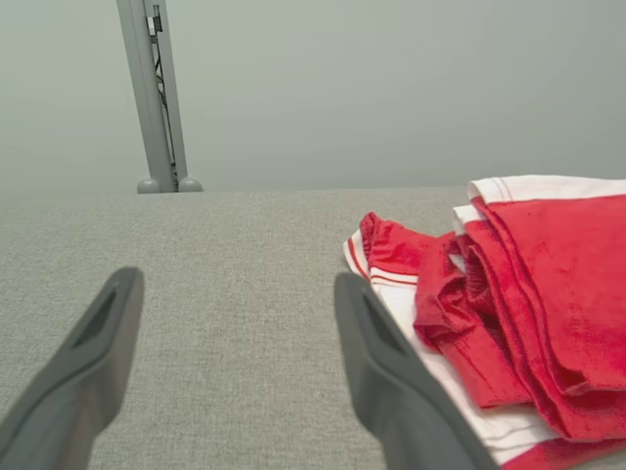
- Give me the range from the camera to the surface at (204, 306). I need it in inches.
= 12.5
- Work out how far the surface at (291, 431) is from the camera's viewpoint. I need it in inches.
= 9.5
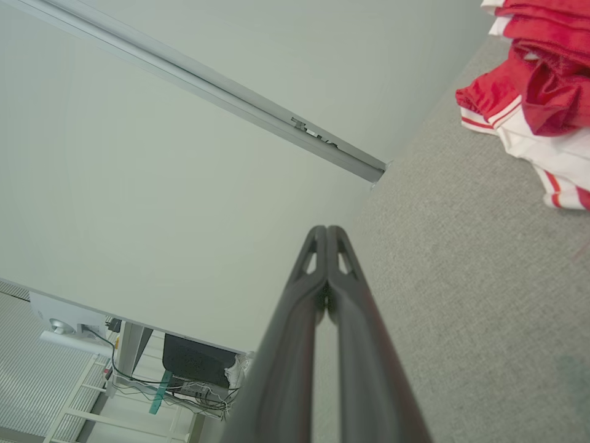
- Give me the range from the camera to the surface at (174, 130). I need it in inches.
= 29.3
- Work out how far the surface at (27, 218) is from the camera's viewpoint. I need it in inches.
= 38.3
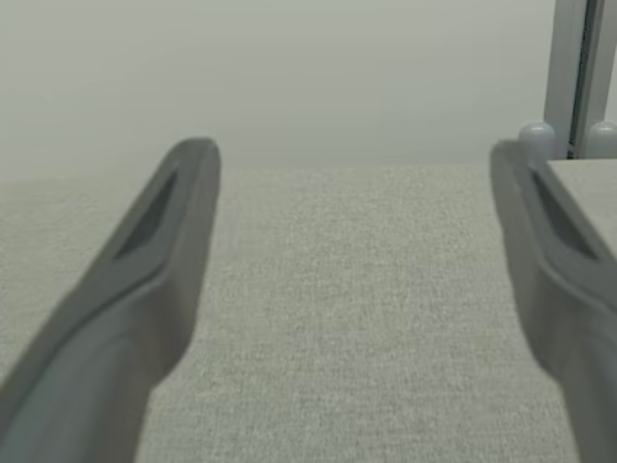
- Give me the range from the camera to the surface at (341, 82). I need it in inches.
= 28.6
- Work out how far the surface at (115, 64) is from the camera's viewpoint. I need it in inches.
= 29.4
